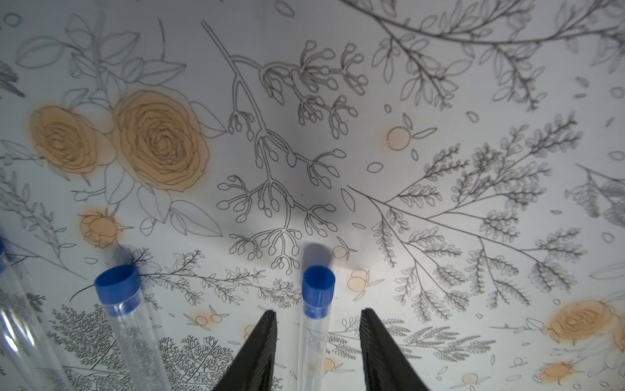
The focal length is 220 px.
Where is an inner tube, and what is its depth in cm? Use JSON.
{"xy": [314, 341], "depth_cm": 12.7}
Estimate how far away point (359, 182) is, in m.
0.09
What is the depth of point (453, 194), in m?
0.10
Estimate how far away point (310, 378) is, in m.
0.14
